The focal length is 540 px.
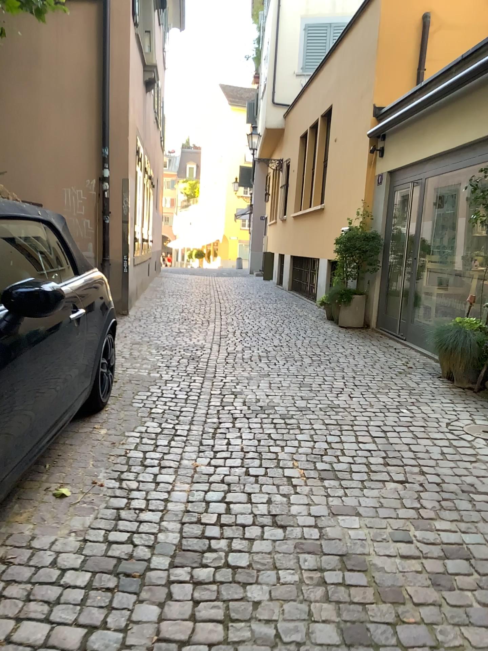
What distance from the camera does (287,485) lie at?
2.87 m

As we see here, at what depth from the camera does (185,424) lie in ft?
12.4

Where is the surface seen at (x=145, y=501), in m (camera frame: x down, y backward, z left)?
(0.90, -2.65, 0.48)

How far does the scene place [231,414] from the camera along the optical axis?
4.02m

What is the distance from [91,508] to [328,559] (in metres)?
1.11

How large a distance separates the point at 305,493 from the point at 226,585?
0.85 m

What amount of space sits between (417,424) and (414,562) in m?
1.71

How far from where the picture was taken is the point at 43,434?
8.33 feet

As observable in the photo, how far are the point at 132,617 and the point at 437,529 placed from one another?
1400 millimetres

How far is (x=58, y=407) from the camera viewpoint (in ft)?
8.87

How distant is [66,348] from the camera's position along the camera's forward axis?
2715 millimetres

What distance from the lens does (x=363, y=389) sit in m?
4.72

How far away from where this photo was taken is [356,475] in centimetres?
300

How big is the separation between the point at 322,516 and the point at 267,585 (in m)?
0.60

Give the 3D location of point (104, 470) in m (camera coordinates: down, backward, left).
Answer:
(0.83, -2.95, 0.76)

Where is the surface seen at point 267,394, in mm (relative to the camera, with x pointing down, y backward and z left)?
(638, -4543, -201)

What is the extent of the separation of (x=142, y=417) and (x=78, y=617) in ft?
6.81

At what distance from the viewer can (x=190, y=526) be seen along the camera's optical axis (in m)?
2.44
